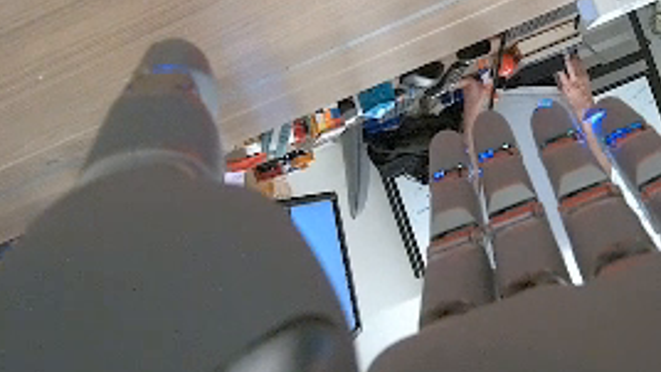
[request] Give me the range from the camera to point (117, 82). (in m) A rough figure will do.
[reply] 0.49 m, roughly.
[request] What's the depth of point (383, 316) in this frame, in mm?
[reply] That's 2679 mm.
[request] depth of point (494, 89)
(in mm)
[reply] Looks like 1470 mm.
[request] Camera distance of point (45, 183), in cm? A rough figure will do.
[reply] About 73 cm from the camera.
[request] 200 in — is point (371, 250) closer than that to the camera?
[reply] yep
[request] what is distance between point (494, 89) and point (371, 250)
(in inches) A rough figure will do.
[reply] Straight line: 53 in.
